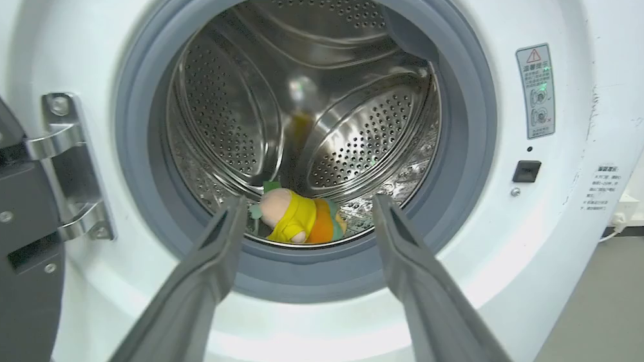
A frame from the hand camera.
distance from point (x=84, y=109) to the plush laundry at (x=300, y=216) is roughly 335 mm
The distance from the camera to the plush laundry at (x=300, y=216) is 523 mm.
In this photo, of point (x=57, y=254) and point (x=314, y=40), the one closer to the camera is point (x=57, y=254).
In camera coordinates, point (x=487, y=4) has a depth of 238 mm.
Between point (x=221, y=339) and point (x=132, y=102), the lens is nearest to point (x=132, y=102).
